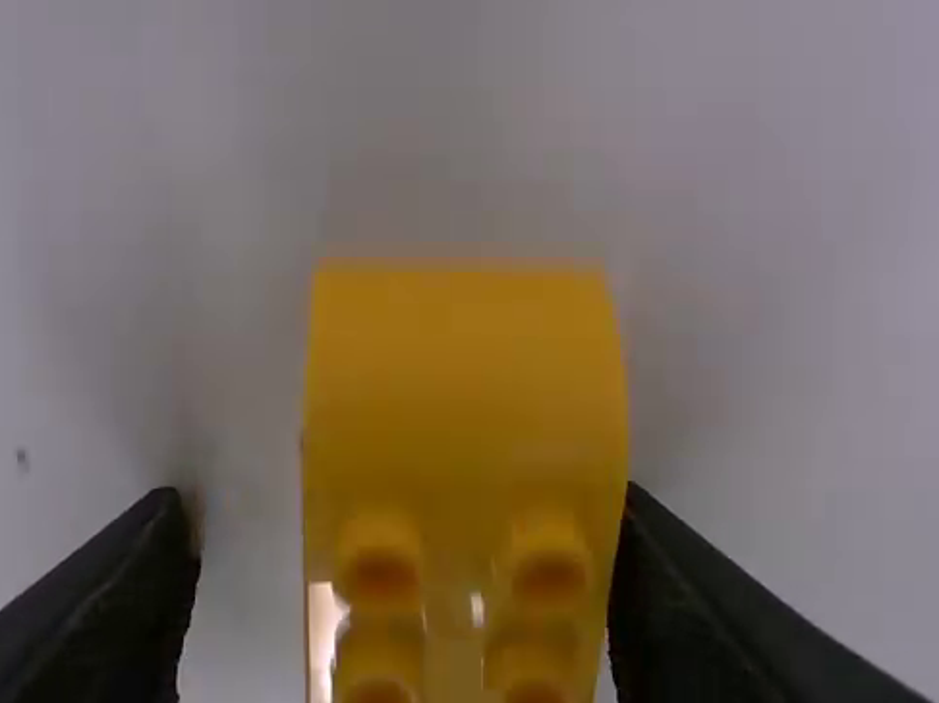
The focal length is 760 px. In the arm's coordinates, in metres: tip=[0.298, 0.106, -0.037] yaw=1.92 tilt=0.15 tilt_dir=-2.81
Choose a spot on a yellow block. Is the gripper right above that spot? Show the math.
Yellow block: pixel (466, 379)
Spot straight below the gripper: (396, 528)
Gap right in the picture ≈ 0.007 m
Gap up in the picture ≈ 0.028 m
Picture right, in the arm's axes = (cos(yaw), sin(yaw)) = (cos(1.92), sin(1.92)) = (-0.342, 0.940)
Picture up, in the arm's axes = (-sin(yaw), cos(yaw)) = (-0.940, -0.342)
Move = gap right × picture right + gap up × picture up = 0.007 × (-0.342, 0.940) + 0.028 × (-0.940, -0.342) = (-0.029, -0.003) m
New position = tip + move = (0.298, 0.106) + (-0.029, -0.003) = (0.269, 0.103) m
Length of the move = √((-0.029)² + (-0.003)²) = 0.029 m
Lined up (within 0.02 m)? 0.029 ≥ 0.02, so no
